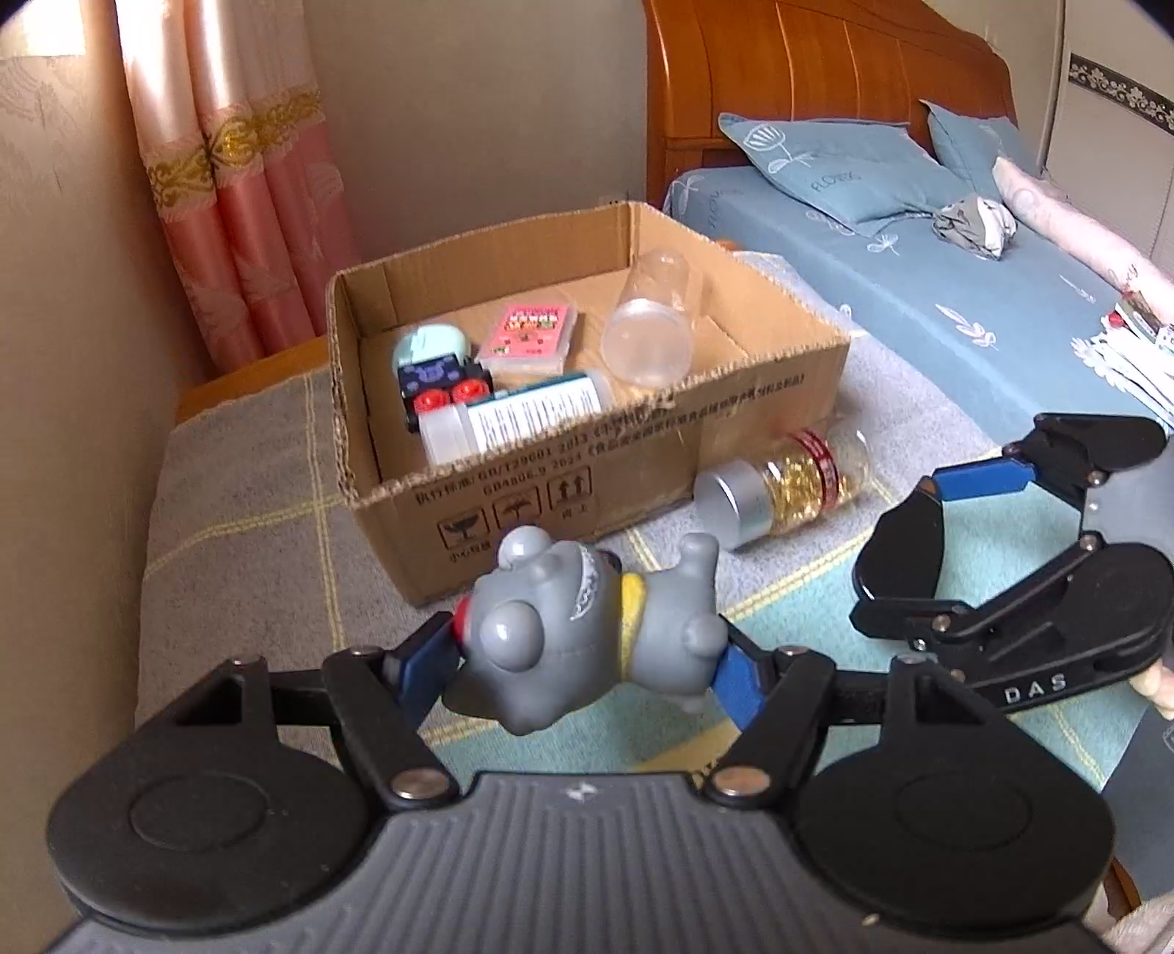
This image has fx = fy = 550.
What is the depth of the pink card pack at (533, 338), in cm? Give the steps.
Physical size: about 5.5 cm
Opposite edges: (487, 338), (570, 338)
Size in the image = 570 - 487 = 83 px
Distance from the camera = focal length * physical size / size in the image = 550 * 5.5 / 83 = 36.4 cm
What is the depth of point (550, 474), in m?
0.22
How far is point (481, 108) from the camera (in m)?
0.97
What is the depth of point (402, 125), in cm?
92.7
